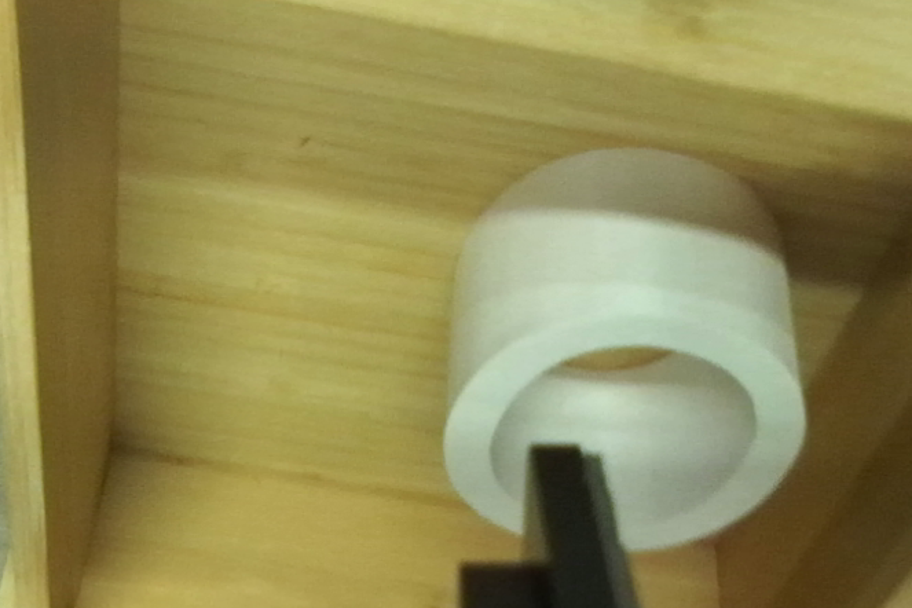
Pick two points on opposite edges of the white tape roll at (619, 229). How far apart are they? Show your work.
Physical size ≈ 5.8 cm
Edge pixels: (450, 337), (797, 359)
Size in pixels = √((797 - 450)² + (359 - 337)²) = 348 px
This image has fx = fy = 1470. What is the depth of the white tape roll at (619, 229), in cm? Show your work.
Distance from the camera = focal length × physical size / size in pixels = 1470 × 5.8 / 348 = 24.5 cm
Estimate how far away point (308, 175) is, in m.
0.267
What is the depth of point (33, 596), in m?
0.266
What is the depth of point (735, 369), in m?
0.239
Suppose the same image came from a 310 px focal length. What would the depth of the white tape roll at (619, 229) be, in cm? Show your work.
Distance from the camera = focal length × physical size / size in pixels = 310 × 5.8 / 348 = 5.2 cm
